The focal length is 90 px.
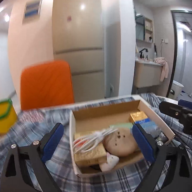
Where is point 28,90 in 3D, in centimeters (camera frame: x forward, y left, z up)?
(40.8, 38.2, 3.4)

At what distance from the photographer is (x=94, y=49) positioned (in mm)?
838

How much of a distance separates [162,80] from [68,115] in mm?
1788

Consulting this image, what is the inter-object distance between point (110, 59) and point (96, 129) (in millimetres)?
1255

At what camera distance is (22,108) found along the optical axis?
16.72 inches

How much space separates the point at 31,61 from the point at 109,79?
4.313 feet

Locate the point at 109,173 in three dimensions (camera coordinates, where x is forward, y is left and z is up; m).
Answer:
(0.133, -0.027, -0.158)

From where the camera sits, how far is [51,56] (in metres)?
1.154

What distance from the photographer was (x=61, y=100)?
0.410 metres

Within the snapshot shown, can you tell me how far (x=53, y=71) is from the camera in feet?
1.272

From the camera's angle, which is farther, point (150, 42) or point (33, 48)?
point (150, 42)

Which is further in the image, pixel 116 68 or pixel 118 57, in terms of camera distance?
pixel 116 68

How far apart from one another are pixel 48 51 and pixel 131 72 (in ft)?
4.095

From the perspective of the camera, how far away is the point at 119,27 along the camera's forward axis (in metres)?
0.885

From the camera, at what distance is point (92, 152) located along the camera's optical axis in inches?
5.42

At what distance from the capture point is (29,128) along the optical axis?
0.669ft

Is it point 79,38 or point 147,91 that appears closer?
point 79,38
